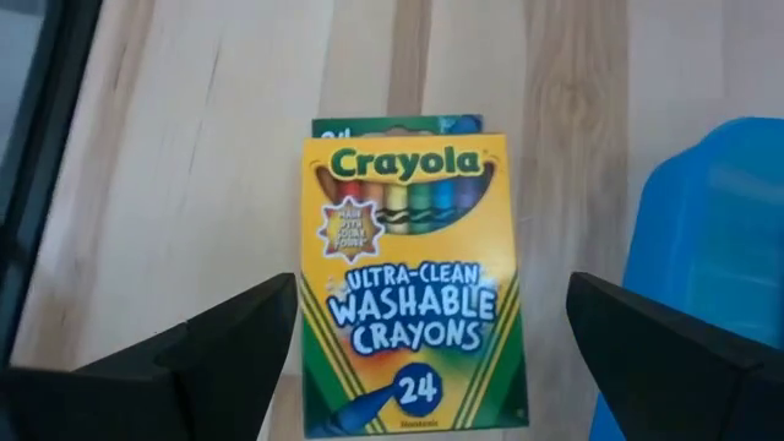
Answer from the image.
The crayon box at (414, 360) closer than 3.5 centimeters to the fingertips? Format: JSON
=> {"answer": true}
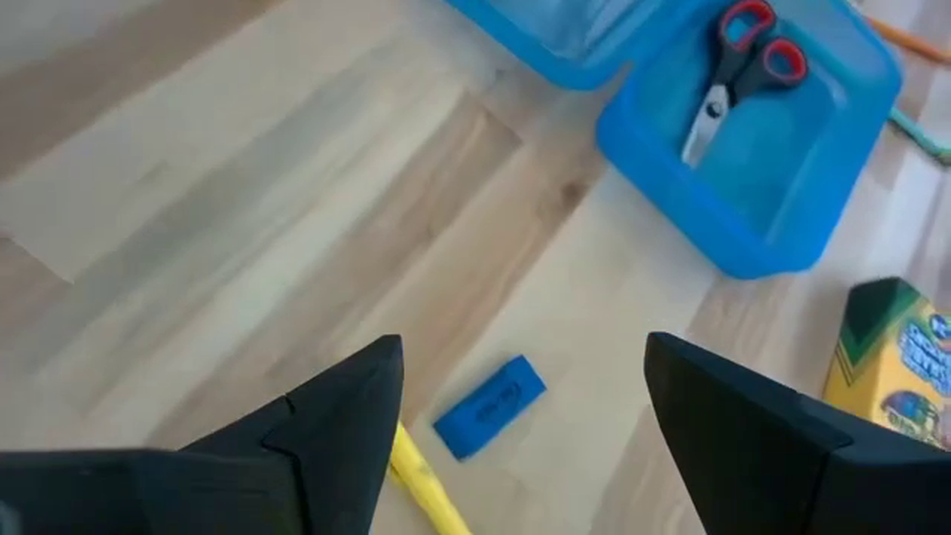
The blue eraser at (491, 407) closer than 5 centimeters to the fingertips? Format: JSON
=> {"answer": false}
